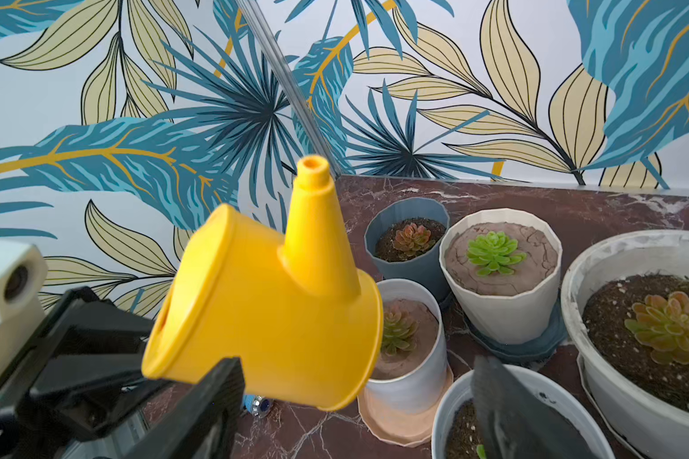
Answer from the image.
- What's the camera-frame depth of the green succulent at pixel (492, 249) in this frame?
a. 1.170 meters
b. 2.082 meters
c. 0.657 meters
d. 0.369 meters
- d
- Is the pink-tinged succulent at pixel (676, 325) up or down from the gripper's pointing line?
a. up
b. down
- b
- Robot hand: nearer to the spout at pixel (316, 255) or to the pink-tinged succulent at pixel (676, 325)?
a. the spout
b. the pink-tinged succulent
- a
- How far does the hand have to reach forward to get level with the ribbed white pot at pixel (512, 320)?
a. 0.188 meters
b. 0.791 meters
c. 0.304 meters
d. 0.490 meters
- a
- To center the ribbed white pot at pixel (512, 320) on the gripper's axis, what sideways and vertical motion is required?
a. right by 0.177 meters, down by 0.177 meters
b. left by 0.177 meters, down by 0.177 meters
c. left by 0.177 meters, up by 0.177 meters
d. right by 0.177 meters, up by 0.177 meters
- a
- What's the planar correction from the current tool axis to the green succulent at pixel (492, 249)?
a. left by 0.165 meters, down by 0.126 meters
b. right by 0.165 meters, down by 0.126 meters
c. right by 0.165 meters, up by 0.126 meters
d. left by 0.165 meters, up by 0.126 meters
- b
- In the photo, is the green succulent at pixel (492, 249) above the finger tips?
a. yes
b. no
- a
